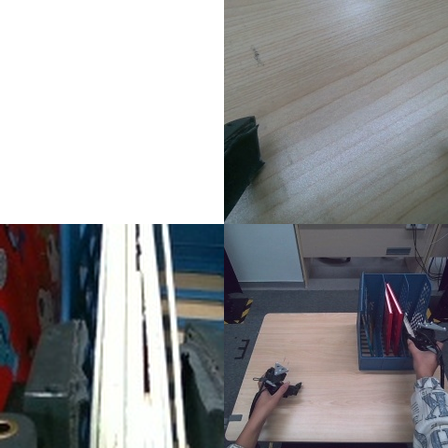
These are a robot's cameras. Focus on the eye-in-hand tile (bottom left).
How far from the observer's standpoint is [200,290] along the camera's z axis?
0.28 m

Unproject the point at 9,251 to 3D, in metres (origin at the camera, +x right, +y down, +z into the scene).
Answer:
(-0.037, -0.030, 0.159)

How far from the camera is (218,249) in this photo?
0.28 meters

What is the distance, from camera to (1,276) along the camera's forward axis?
0.15 metres

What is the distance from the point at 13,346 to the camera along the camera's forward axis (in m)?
0.15

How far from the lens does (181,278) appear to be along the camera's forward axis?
0.29m

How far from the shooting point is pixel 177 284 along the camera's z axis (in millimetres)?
285

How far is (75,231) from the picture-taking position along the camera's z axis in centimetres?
11.5

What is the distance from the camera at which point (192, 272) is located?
289 mm

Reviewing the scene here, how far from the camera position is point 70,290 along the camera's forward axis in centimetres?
11.9
